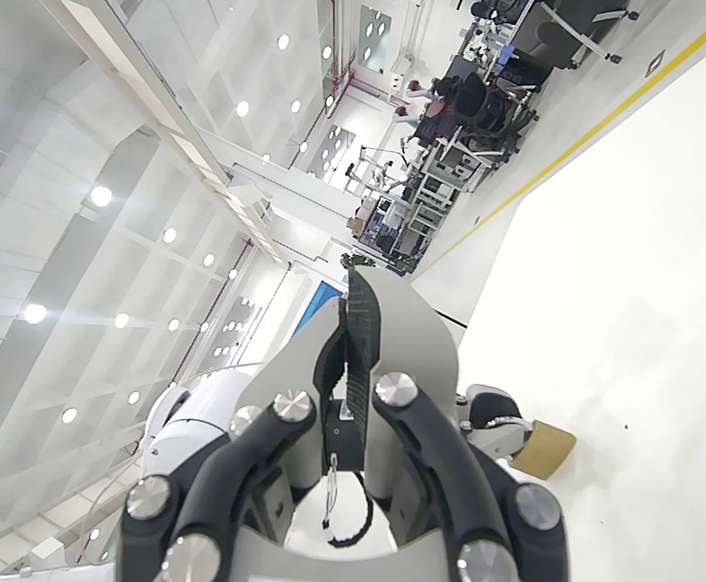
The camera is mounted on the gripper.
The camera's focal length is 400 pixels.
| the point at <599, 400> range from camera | 30.9 cm |
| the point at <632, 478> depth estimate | 24.7 cm |
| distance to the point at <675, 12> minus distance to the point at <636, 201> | 175.9 cm |
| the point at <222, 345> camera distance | 629.8 cm |
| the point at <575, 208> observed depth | 49.2 cm |
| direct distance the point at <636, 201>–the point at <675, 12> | 271.6 cm |
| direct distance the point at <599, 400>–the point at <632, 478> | 7.2 cm |
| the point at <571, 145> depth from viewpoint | 289.7 cm |
